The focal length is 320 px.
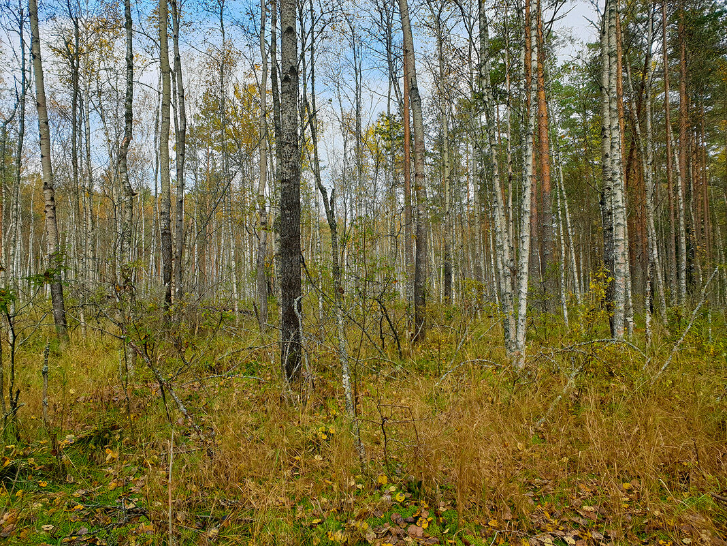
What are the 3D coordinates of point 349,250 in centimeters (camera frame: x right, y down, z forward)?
(-31, -49, 713)

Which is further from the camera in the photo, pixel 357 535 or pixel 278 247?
pixel 278 247

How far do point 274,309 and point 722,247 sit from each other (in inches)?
993

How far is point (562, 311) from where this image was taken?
973 centimetres

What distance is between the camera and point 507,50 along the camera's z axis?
553 cm

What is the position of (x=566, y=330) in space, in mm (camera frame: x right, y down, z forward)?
(4530, 1279, 7250)

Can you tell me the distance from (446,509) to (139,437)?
288cm

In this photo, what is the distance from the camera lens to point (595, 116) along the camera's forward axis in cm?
1428

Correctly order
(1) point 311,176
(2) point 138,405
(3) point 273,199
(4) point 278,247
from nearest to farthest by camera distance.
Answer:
1. (2) point 138,405
2. (4) point 278,247
3. (3) point 273,199
4. (1) point 311,176

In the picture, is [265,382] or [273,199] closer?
[265,382]

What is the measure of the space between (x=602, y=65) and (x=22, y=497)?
8.95 metres

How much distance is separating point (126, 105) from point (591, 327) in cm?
783

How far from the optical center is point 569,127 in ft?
54.4

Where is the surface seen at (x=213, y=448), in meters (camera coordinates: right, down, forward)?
(-1.26, 1.47, 2.72)

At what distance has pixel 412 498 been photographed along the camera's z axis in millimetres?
2447

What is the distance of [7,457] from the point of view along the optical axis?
8.54ft

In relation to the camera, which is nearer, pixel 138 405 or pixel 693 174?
pixel 138 405

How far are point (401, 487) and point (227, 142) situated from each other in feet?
43.3

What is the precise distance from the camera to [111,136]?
14.4 m

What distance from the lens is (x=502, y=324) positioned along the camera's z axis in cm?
777

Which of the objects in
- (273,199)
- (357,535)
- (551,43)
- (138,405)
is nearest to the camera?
(357,535)

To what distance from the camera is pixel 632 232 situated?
11.8 m

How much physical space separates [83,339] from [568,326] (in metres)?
10.0
